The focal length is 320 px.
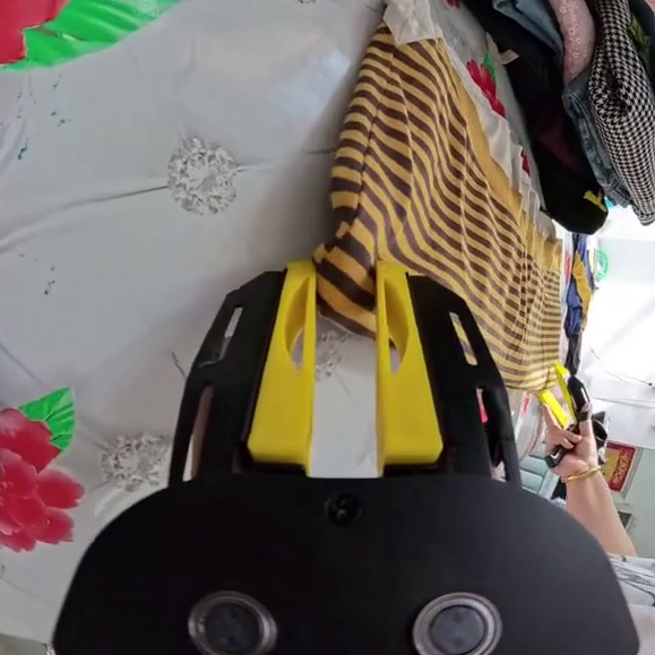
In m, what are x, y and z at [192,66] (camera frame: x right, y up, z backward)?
(-0.069, 0.121, -0.111)

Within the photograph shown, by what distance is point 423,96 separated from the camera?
0.19 metres

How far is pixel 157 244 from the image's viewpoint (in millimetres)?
128

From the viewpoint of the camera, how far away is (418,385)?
79 mm

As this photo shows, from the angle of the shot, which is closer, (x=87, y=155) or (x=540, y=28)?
(x=87, y=155)

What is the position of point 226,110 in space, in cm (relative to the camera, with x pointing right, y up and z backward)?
(-5.3, 10.5, -13.0)

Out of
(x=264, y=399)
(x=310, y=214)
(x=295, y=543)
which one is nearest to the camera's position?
(x=295, y=543)

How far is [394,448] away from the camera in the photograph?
0.222 feet

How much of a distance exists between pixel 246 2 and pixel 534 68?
0.49 metres

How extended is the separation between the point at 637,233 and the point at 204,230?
2780 mm

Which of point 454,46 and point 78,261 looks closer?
point 78,261

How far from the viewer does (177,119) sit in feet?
0.38

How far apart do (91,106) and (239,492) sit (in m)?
0.15

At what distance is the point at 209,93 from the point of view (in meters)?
0.12

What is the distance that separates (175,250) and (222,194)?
3.6 centimetres

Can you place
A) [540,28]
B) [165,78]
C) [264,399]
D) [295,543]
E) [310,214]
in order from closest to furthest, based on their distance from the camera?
[295,543] < [264,399] < [165,78] < [310,214] < [540,28]

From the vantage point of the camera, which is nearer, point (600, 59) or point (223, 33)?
point (223, 33)

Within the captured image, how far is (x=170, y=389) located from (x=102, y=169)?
10.4 centimetres

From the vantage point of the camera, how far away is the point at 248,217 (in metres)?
0.15

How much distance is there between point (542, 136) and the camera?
1.353ft

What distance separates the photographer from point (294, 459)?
0.07 metres

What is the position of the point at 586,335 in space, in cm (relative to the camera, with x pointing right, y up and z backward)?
(184.0, -14.9, -182.7)

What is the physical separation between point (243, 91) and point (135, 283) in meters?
0.11
